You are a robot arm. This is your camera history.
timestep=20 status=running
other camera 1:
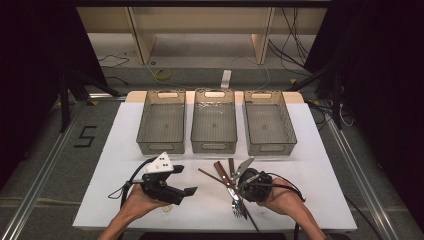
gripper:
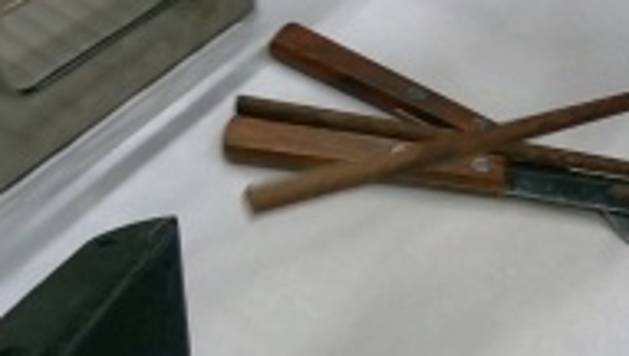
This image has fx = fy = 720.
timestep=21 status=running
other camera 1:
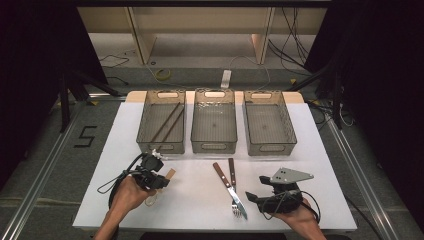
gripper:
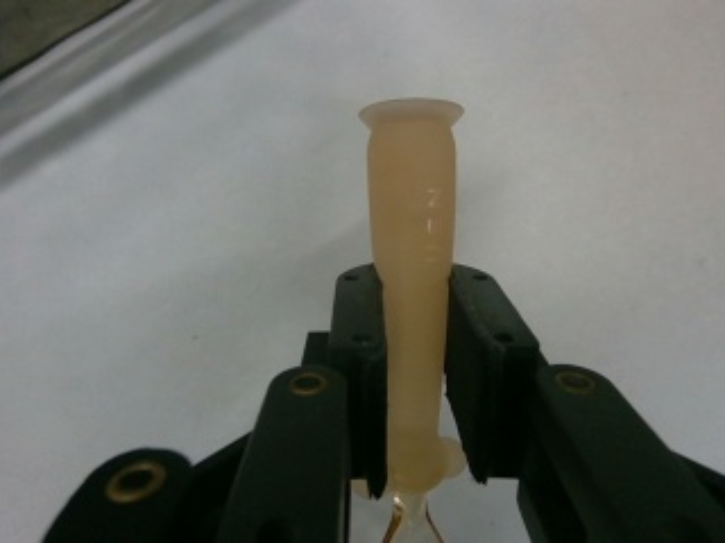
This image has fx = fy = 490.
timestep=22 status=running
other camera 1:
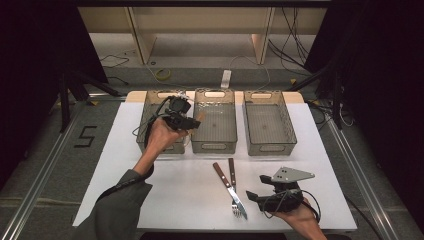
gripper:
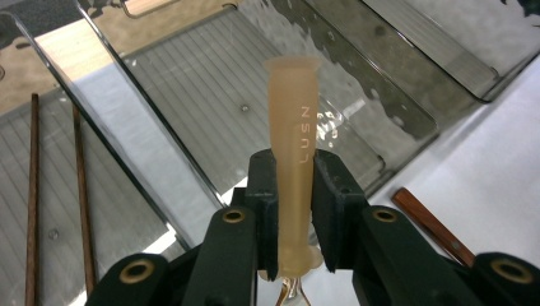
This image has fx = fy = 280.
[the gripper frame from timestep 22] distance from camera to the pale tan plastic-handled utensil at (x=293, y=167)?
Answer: 3.3 inches
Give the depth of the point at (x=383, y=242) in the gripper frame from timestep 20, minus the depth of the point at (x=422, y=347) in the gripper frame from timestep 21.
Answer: 5.8 inches
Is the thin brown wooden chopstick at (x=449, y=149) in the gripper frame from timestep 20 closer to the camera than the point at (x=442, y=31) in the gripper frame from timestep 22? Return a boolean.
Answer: true
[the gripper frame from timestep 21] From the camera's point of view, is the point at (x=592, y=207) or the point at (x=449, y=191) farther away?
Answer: the point at (x=592, y=207)
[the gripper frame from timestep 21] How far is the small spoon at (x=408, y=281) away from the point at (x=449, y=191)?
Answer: 0.7 inches
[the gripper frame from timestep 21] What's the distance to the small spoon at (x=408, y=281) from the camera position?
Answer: 3.3 inches
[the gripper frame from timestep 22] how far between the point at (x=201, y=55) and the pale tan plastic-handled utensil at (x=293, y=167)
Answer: 9.7 inches
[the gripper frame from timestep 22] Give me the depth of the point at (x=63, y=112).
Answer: 9.8 inches
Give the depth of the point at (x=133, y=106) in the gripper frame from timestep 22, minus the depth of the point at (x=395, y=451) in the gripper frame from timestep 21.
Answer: 6.7 inches
